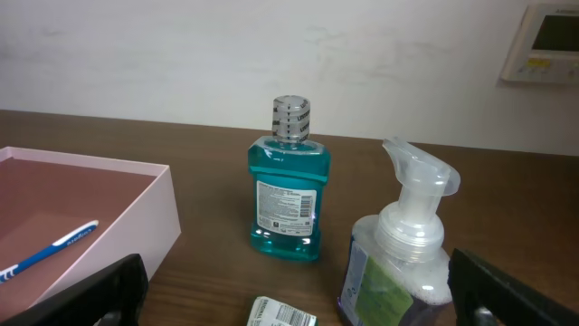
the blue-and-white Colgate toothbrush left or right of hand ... left
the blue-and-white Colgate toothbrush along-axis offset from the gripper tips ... 0.19 metres
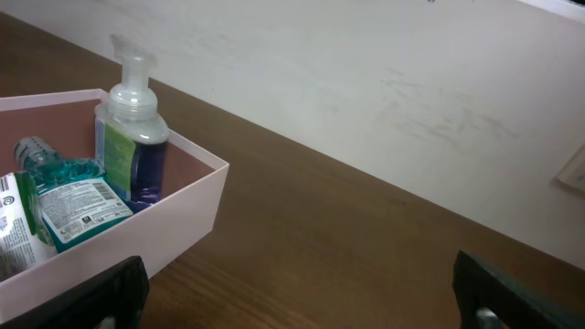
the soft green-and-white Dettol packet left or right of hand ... left
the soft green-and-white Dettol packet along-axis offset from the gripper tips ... 0.09 metres
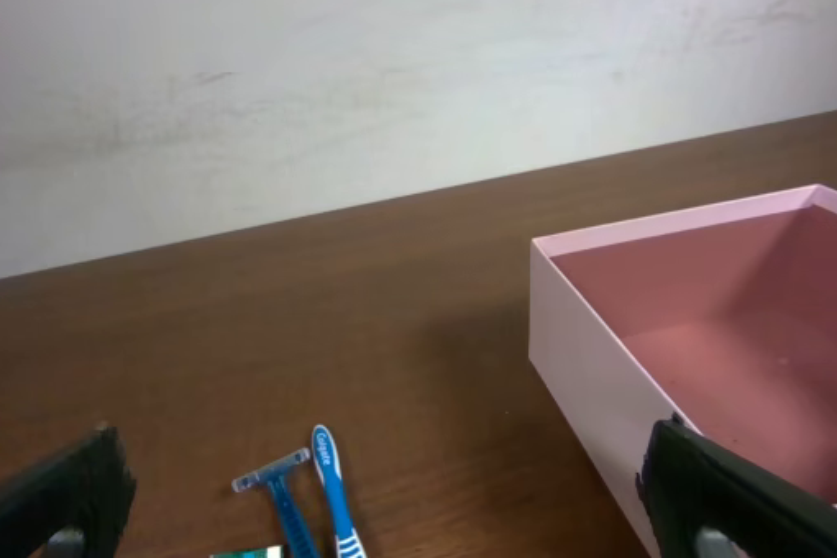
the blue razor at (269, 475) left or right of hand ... left
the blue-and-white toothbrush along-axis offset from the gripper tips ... 0.14 metres
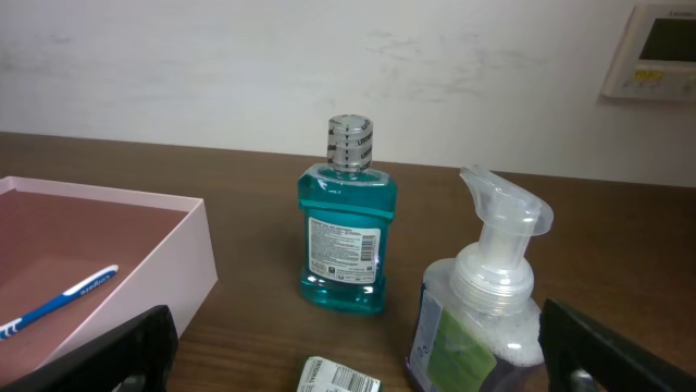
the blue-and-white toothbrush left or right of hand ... left
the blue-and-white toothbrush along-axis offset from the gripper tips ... 0.19 metres
